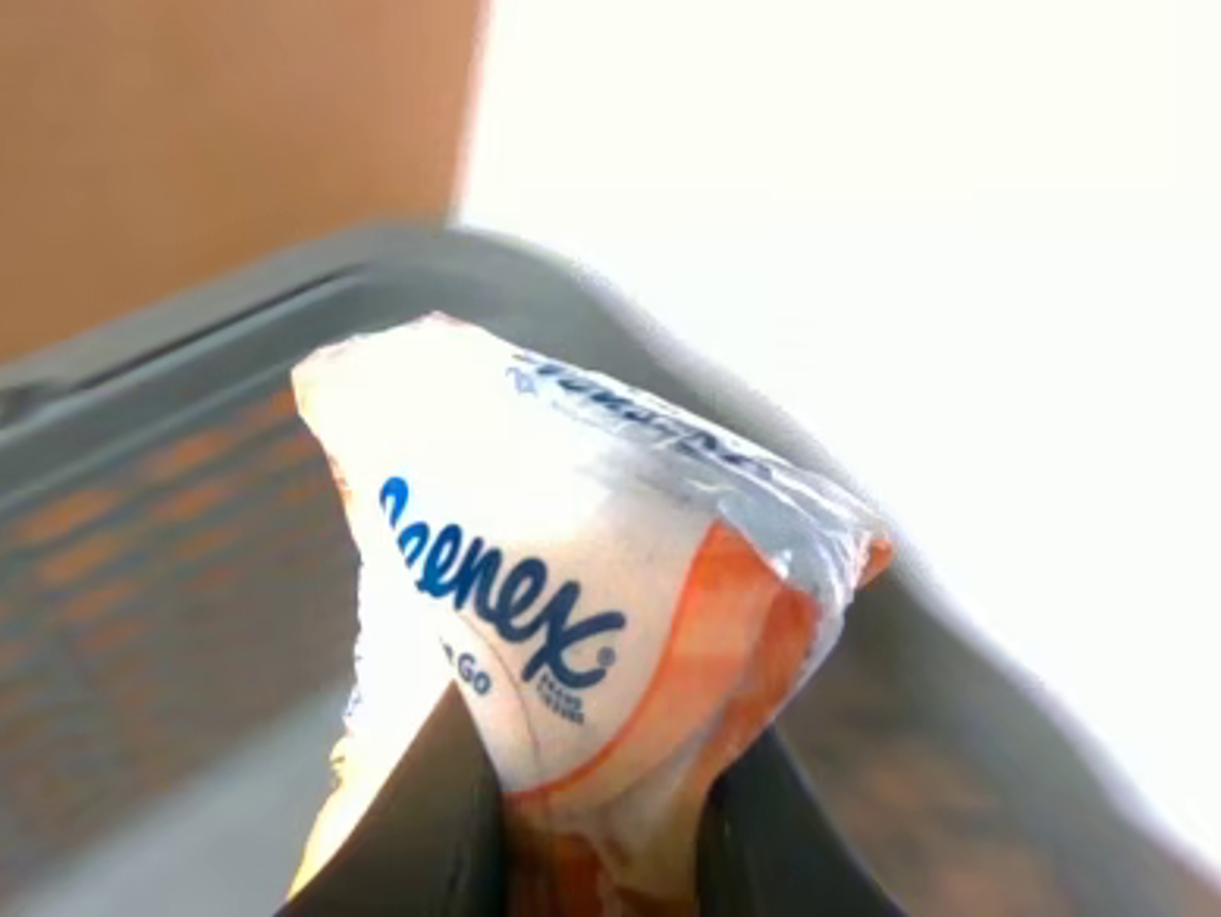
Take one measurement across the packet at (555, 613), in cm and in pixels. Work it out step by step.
Physical size ≈ 4.3 cm
Edges: (359, 613), (842, 613)
Size in pixels = 842 - 359 = 483 px
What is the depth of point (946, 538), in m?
0.518
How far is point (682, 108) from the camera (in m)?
0.497
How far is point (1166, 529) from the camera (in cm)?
42.9
